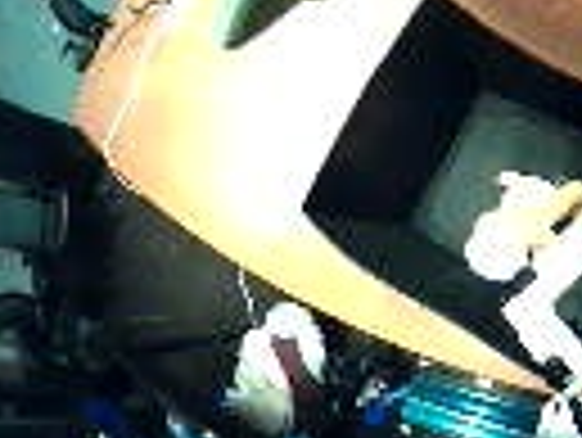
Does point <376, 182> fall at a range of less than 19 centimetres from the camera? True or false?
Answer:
false
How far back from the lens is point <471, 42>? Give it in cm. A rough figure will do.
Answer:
34
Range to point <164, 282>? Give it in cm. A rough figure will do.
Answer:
249
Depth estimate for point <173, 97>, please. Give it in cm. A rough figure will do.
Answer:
112
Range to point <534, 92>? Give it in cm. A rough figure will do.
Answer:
36
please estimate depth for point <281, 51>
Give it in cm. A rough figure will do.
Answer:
81
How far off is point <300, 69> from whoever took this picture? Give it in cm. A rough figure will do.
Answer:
76
